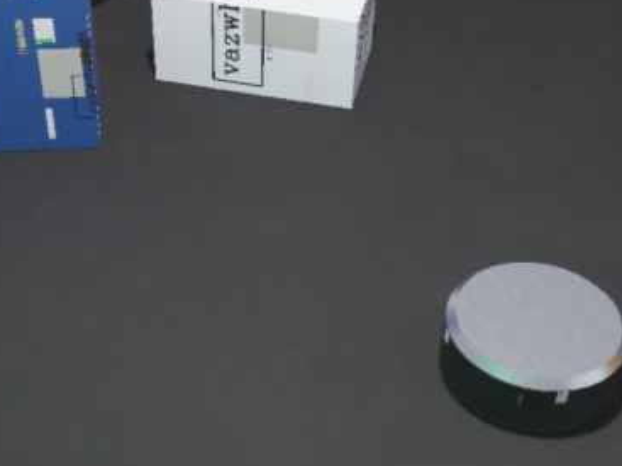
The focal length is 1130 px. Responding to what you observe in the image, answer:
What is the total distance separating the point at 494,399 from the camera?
0.502m

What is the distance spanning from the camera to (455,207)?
25.09 inches

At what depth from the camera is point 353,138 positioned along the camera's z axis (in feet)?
2.249

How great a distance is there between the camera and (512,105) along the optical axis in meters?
0.721

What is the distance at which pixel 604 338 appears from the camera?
20.10 inches

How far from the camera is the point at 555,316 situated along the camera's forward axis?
20.49 inches

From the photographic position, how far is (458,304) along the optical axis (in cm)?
52.4

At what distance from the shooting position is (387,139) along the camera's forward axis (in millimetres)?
686

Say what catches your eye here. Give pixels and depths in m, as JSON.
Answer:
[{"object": "box", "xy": [265, 22], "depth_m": 0.684}, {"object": "can", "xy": [533, 346], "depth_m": 0.504}]
